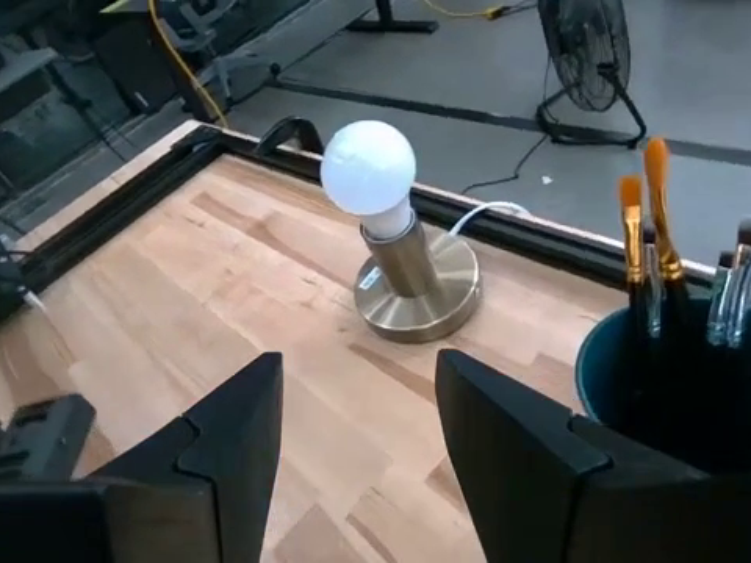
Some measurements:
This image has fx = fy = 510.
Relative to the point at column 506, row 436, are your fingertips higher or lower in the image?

higher

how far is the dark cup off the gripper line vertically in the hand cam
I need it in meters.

down: 0.062

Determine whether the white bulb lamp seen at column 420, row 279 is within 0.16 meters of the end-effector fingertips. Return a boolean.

false

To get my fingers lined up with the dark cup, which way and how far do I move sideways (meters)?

right: 0.143

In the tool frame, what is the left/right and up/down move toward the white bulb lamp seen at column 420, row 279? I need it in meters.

right: 0.061; down: 0.071

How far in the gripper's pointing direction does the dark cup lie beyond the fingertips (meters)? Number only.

0.082

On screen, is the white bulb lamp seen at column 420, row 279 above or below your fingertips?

above

